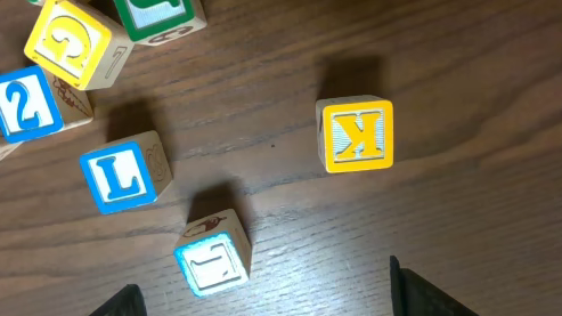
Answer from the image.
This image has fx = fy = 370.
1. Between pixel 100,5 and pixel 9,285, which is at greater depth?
As for pixel 100,5 and pixel 9,285, the farther away is pixel 9,285.
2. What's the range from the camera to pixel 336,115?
The scene depth at pixel 336,115 is 0.163m.
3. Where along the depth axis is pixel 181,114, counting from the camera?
Measured from the camera, pixel 181,114 is 0.192m away.
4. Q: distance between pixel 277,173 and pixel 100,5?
A straight line from pixel 277,173 to pixel 100,5 would be 0.122m long.
